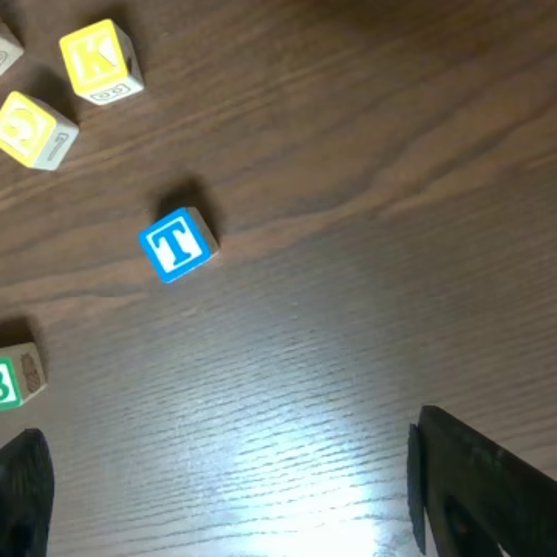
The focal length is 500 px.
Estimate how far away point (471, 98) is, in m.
0.258
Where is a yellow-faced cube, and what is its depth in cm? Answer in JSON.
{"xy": [31, 132], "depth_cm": 26.4}
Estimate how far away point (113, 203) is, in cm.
29.4
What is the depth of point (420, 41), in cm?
25.8
